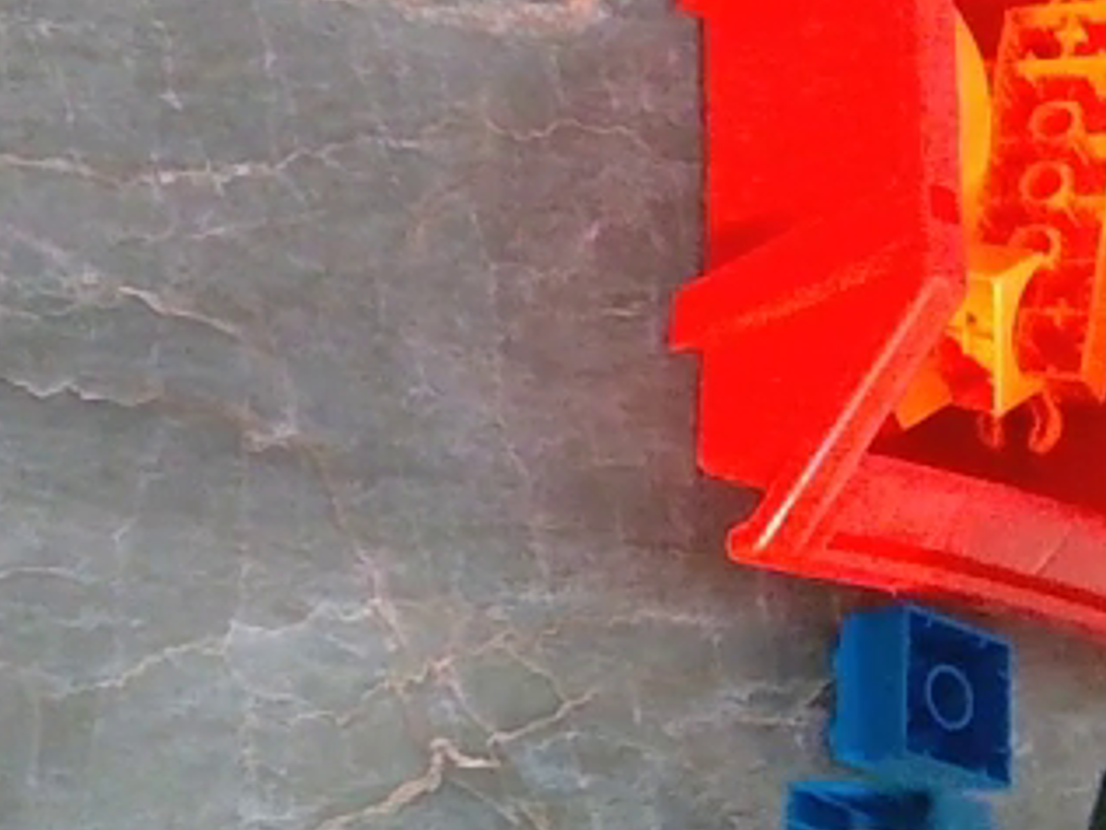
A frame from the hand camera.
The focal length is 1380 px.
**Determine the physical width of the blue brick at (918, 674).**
0.037 m

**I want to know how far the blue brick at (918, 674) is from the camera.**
0.286 m

